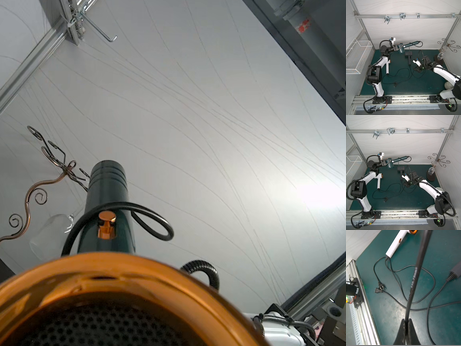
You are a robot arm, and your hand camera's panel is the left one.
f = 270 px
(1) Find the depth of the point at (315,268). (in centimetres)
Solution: about 94 cm
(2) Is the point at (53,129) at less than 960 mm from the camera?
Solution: yes
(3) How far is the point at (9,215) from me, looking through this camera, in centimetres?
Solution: about 69 cm
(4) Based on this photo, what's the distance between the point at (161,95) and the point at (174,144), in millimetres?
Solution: about 135 mm
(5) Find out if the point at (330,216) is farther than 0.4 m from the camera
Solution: yes
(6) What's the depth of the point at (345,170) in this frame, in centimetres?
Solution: about 92 cm
